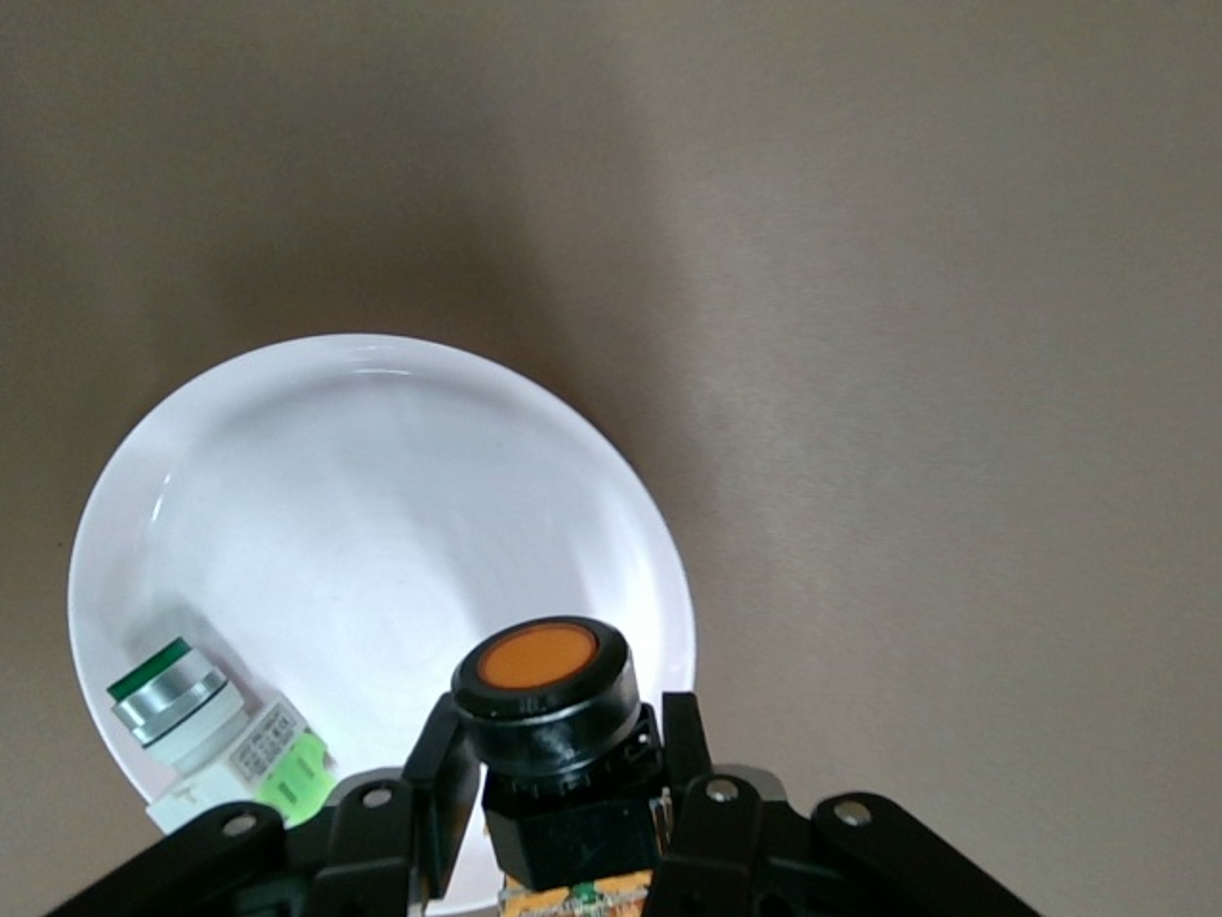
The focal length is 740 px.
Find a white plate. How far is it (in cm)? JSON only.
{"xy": [340, 507], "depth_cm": 22.2}
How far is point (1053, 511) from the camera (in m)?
0.224
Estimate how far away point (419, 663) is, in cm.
23.2
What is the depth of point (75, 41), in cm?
19.9
